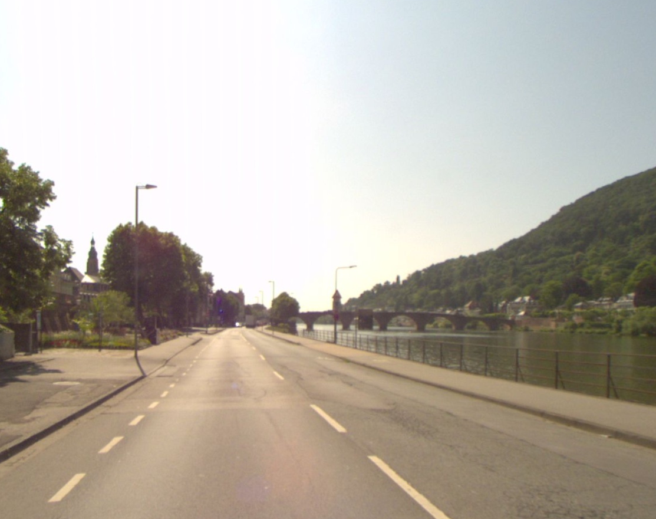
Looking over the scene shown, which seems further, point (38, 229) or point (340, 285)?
point (340, 285)

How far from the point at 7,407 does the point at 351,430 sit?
23.1 ft

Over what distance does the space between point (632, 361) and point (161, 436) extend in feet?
34.2

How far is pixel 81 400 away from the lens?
445 inches

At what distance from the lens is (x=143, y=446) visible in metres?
7.14

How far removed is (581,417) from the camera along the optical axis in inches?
448

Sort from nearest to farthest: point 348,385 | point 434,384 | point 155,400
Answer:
point 155,400 < point 348,385 < point 434,384

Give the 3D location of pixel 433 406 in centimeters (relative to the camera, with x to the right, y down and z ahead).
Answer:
(230, 339, 1261)

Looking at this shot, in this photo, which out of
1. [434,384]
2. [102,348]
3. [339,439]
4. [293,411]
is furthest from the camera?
[102,348]

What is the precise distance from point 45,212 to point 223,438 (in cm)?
1438

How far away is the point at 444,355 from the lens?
23.2 metres

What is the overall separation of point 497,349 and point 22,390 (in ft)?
48.2

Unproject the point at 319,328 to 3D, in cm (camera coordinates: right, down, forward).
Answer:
(-129, 702, 5423)

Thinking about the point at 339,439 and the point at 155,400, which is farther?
the point at 155,400

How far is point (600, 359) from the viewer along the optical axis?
14015 mm

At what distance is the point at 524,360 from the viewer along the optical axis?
17.2m

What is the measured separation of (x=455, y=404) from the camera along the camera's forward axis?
43.5 ft

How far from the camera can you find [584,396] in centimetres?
1497

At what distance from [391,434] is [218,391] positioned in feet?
22.0

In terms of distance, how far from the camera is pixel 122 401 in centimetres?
1211

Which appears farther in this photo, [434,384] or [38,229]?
[38,229]

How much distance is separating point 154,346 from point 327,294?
1650 cm

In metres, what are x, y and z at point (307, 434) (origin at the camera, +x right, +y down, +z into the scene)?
(-0.35, 2.69, 8.05)
